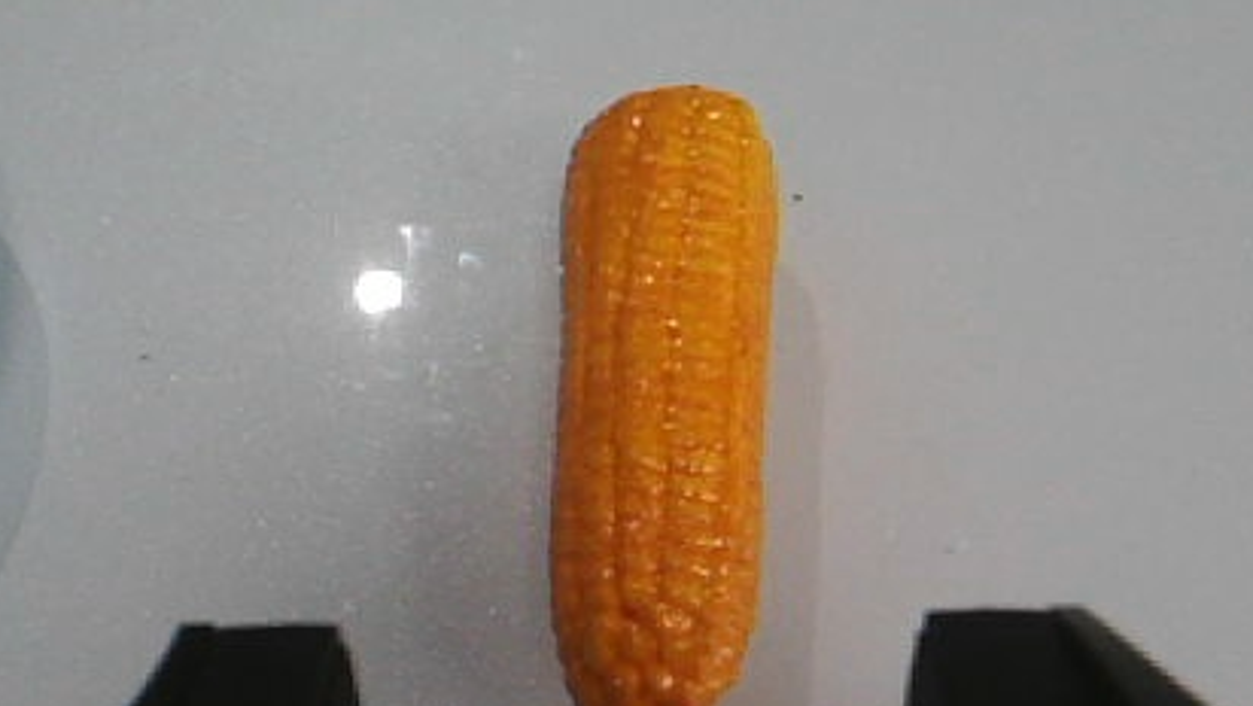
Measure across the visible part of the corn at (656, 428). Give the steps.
Real span ~ 3.8 cm
Edges: (558, 425), (762, 432)
Span in pixels = sqrt((762 - 558)**2 + (432 - 425)**2) = 204 px
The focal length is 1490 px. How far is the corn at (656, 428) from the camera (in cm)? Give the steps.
Distance = focal length * real span / span in pixels = 1490 * 3.8 / 204 = 27.8 cm
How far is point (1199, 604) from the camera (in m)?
0.288
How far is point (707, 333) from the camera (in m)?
0.278
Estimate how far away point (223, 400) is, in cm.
32.2
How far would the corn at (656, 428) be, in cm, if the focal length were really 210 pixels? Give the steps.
Distance = focal length * real span / span in pixels = 210 * 3.8 / 204 = 3.9 cm
